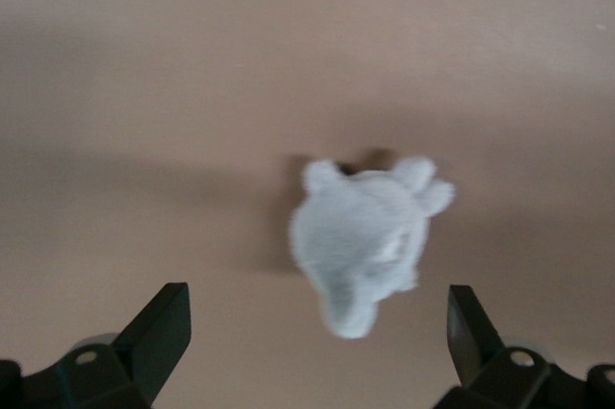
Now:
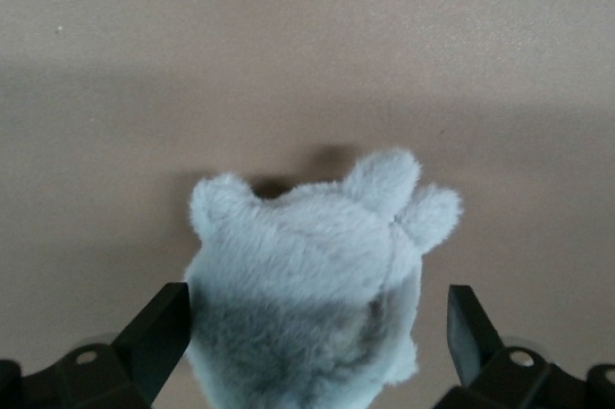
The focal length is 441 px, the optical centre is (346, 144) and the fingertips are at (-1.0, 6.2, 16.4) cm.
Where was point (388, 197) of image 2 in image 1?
[414, 182]
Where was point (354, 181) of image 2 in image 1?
[397, 171]
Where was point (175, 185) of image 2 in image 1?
[291, 162]
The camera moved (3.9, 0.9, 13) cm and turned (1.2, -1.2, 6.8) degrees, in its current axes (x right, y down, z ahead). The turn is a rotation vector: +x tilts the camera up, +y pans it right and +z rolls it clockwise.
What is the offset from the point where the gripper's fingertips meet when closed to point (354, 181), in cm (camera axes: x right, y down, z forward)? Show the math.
Same point in image 1: (397, 171)
Lens distortion: small
Corrected for the turn = (397, 171) rotated by (-1.2, 1.2, -6.8) degrees = (410, 174)
Parallax in x = 410 − 354 = 56 px
Pixels from centre = 410 − 346 = 64 px
Depth = (focal length × move right − pixels from centre × move ahead) ÷ parallax = (441 × 3.9 − 64 × 13) ÷ 56 = (1719.9 − 832) ÷ 56 = 887.9 ÷ 56 = 15.9 cm
Right of the camera = (x − centre x) × depth ÷ focal length = (354 − 346) × 15.9 ÷ 441 = 0.3 cm
Down from the camera = (y − centre y) × depth ÷ focal length = (181 − 144) × 15.9 ÷ 441 = 1.3 cm
From the fingertips = (right, down, depth) − fingertips = (0.3, 1.3, 15.9) − (-1.0, 6.2, 16.4) = (1.3, -4.9, -0.5) cm
Between the fingers? no
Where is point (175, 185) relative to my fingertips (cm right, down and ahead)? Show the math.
Same point in image 1: (291, 162)
Lens distortion: small
Corrected for the turn = (291, 162) rotated by (-1.2, 1.2, -6.8) degrees = (303, 177)
Parallax in x = 303 − 175 = 128 px
Pixels from centre = 303 − 346 = -43 px
Depth = (focal length × move right − pixels from centre × move ahead) ÷ parallax = (441 × 3.9 − (-43) × 13) ÷ 128 = (1719.9 − (-559)) ÷ 128 = 2278.9 ÷ 128 = 17.8 cm
Right of the camera = (x − centre x) × depth ÷ focal length = (175 − 346) × 17.8 ÷ 441 = -6.9 cm
Down from the camera = (y − centre y) × depth ÷ focal length = (185 − 144) × 17.8 ÷ 441 = 1.7 cm
From the fingertips = (right, down, depth) − fingertips = (-6.9, 1.7, 17.8) − (-1.0, 6.2, 16.4) = (-5.9, -4.5, 1.4) cm
Between the fingers? no
